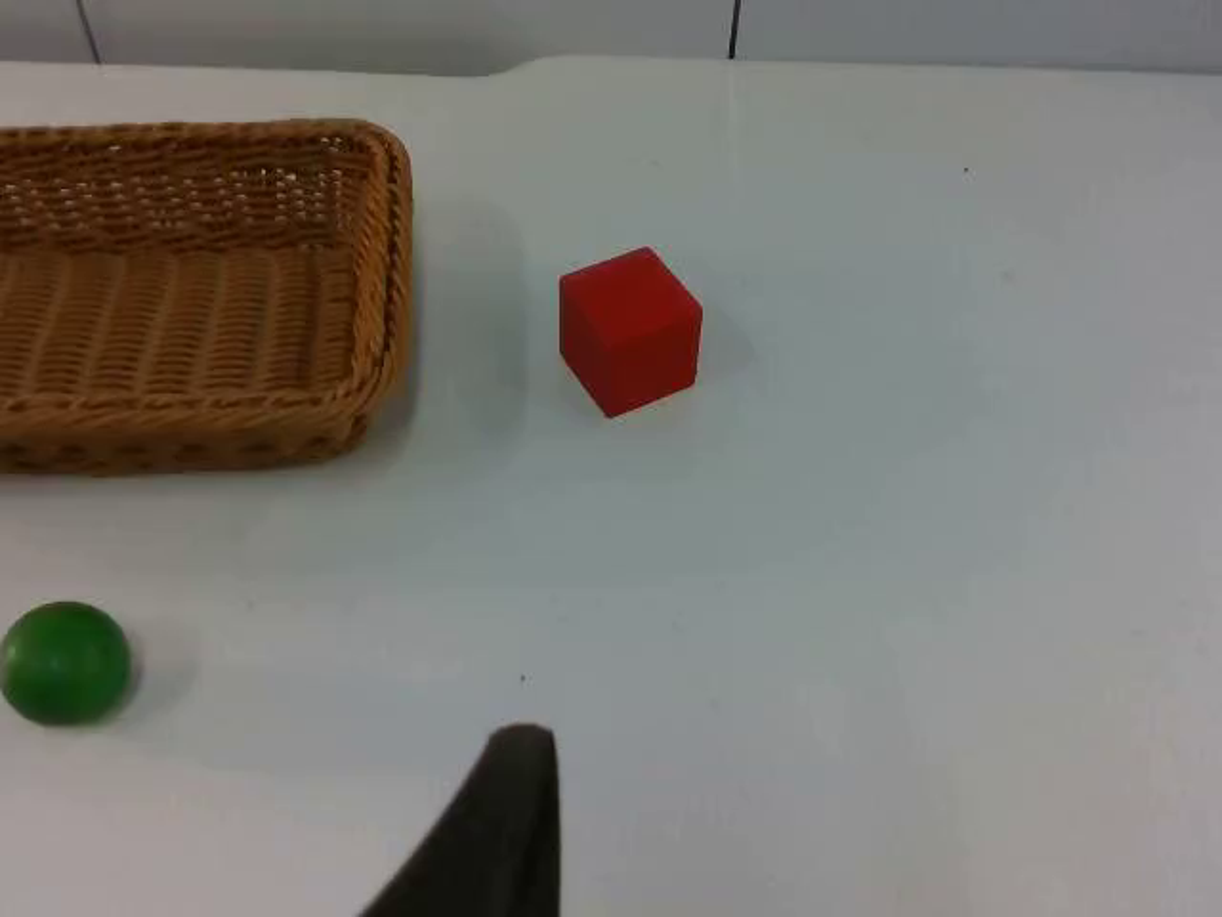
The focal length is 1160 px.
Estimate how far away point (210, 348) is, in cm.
52.9
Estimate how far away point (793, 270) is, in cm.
59.6
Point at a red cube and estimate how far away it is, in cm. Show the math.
Position in the image: (631, 329)
Endpoints: (607, 261), (655, 400)
Apparent size = √((655 − 607)² + (400 − 261)²) = 147 px
Real size ≈ 6.5 cm
Depth = focal length × real size ÷ apparent size = 1160 × 6.5 ÷ 147 = 51.3 cm
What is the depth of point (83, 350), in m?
0.525
